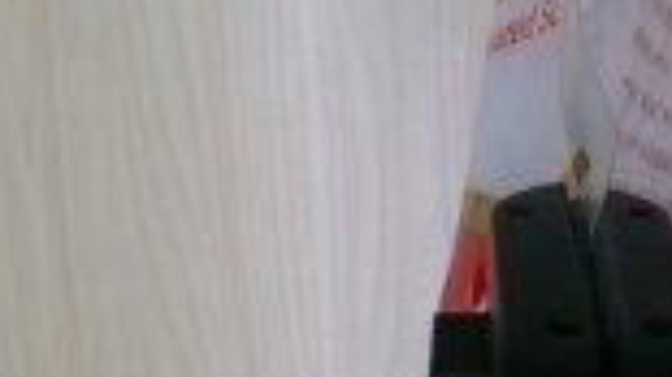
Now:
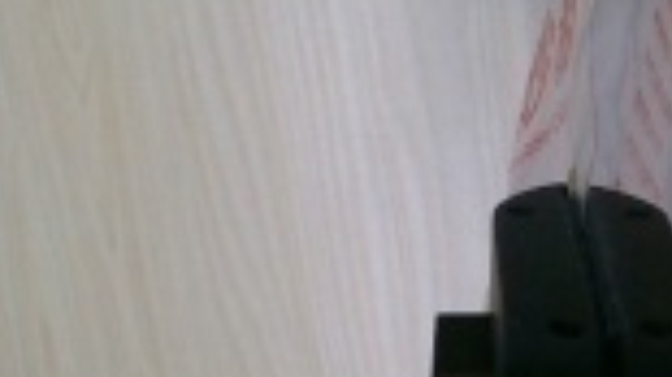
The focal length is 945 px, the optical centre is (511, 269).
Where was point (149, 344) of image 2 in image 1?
[61, 270]
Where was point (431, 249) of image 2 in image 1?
[381, 180]
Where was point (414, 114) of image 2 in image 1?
[373, 32]
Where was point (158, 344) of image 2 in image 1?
[71, 270]
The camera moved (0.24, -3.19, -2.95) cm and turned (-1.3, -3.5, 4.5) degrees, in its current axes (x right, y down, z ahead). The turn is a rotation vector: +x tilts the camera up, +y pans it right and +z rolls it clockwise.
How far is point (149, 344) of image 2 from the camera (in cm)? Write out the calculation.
Same point in image 1: (61, 270)
Lens distortion: small
Without the rotation = (61, 270) rotated by (1.3, 3.5, -4.5) degrees = (131, 281)
Shift in y = 281 − 344 = -63 px
Pixels from centre = 281 − 269 = 12 px
Depth = (focal length × move down − pixels from centre × move ahead) ÷ shift = (945 × (-3.19) − 12 × (-2.95)) ÷ (-63) = (-3014.55 − (-35.4)) ÷ (-63) = -2979.15 ÷ (-63) = 47.3 cm
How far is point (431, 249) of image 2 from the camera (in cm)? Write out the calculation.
Same point in image 1: (381, 180)
Lens distortion: small
Without the rotation = (381, 180) rotated by (1.3, 3.5, -4.5) degrees = (432, 167)
Shift in y = 167 − 249 = -82 px
Pixels from centre = 167 − 269 = -102 px
Depth = (focal length × move down − pixels from centre × move ahead) ÷ shift = (945 × (-3.19) − (-102) × (-2.95)) ÷ (-82) = (-3014.55 − 300.9) ÷ (-82) = -3315.45 ÷ (-82) = 40.4 cm
